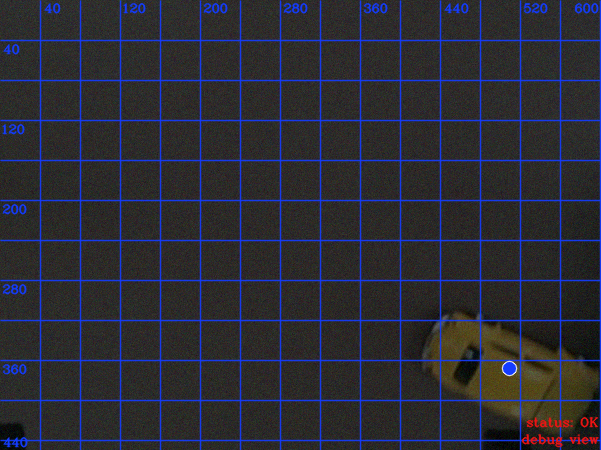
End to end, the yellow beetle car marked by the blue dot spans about 4 inches.
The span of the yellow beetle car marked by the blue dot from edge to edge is 2 inches.
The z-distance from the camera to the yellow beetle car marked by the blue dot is 18 inches.
